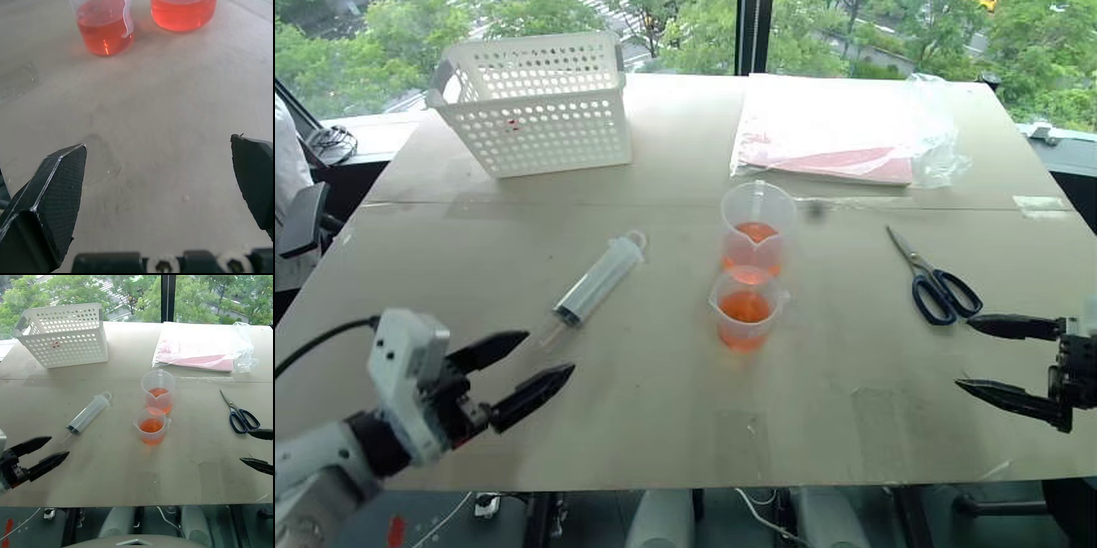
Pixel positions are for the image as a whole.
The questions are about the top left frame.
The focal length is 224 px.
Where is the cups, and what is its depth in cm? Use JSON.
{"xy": [106, 25], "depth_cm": 24.4}
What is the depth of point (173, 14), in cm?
26.5
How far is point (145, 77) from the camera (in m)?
0.249
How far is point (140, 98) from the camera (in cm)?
23.3
